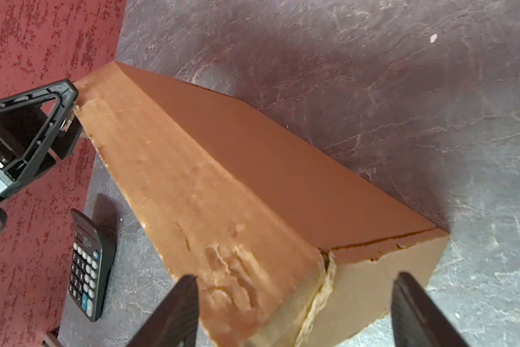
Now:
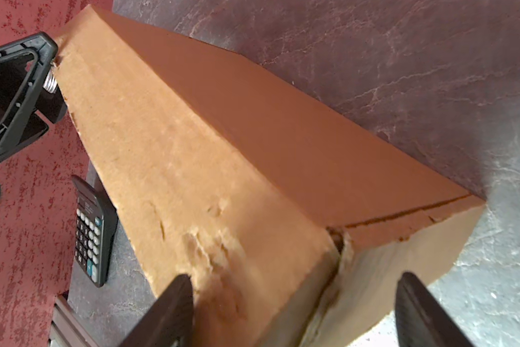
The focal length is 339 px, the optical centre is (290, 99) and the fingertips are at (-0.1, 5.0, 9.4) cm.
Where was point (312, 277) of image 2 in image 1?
[308, 281]
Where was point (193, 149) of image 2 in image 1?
[213, 186]
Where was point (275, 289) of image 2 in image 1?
[280, 287]
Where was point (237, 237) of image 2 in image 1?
[250, 251]
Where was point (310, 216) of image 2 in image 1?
[306, 239]
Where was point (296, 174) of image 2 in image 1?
[296, 210]
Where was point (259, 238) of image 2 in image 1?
[268, 253]
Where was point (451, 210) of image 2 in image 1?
[416, 239]
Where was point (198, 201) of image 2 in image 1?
[218, 225]
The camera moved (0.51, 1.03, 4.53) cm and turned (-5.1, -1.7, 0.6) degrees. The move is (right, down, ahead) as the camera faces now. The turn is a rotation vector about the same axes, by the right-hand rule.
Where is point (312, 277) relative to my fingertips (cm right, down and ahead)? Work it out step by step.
In image 1: (308, 281)
Lens distortion: small, but non-square pixels can throw off triangulation
Estimated depth ≈ 8.7 cm
Right of the camera ≈ 0.6 cm
Down from the camera ≈ 4.3 cm
From the fingertips = (right, down, depth) − fingertips = (0.6, 4.3, 8.7) − (-0.1, 5.0, 9.4) = (0.7, -0.7, -0.7) cm
Between the fingers? yes
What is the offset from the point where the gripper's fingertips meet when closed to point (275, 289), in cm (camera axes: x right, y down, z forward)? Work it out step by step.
In image 1: (280, 287)
Lens distortion: small, but non-square pixels can throw off triangulation
Estimated depth ≈ 8.7 cm
Right of the camera ≈ -0.4 cm
Down from the camera ≈ 4.6 cm
From the fingertips = (right, down, depth) − fingertips = (-0.4, 4.6, 8.7) − (-0.1, 5.0, 9.4) = (-0.3, -0.4, -0.7) cm
Between the fingers? yes
